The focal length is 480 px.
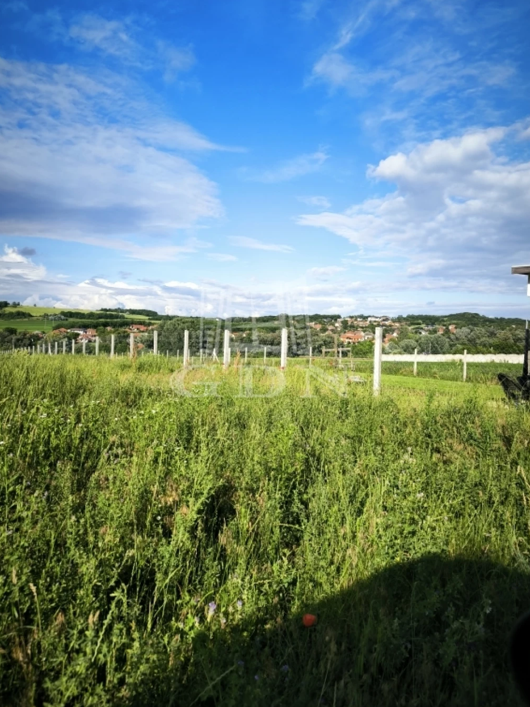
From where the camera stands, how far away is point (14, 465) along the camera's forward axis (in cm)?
388

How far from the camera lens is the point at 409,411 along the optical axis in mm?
7522

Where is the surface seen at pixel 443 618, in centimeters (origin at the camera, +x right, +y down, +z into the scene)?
(79, 117, 215)

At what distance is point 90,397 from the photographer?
24.2 feet

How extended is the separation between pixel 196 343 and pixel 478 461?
20295 mm

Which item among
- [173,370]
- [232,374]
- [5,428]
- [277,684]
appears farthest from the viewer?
[173,370]

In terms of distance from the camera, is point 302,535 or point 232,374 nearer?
point 302,535

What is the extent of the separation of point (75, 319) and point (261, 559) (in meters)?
47.1

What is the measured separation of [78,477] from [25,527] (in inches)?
61.6

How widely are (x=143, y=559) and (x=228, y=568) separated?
51cm

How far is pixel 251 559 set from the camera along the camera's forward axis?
2887 mm

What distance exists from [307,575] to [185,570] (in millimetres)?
685

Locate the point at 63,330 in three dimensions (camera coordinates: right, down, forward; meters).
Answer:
(-16.81, -1.93, 40.34)

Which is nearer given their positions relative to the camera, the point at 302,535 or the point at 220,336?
the point at 302,535

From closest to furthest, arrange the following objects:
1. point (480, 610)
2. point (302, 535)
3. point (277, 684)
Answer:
point (277, 684) < point (480, 610) < point (302, 535)

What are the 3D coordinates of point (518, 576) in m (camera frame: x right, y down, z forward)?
(1.47, 1.30, 2.82)

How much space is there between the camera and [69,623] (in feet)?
7.25

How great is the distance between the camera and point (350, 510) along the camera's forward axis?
3366 millimetres

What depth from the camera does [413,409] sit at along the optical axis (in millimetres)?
7503

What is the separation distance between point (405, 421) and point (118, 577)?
4941 mm

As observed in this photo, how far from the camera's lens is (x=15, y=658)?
194 cm

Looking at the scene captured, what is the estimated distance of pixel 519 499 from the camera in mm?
4030

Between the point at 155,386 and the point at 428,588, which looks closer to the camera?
the point at 428,588
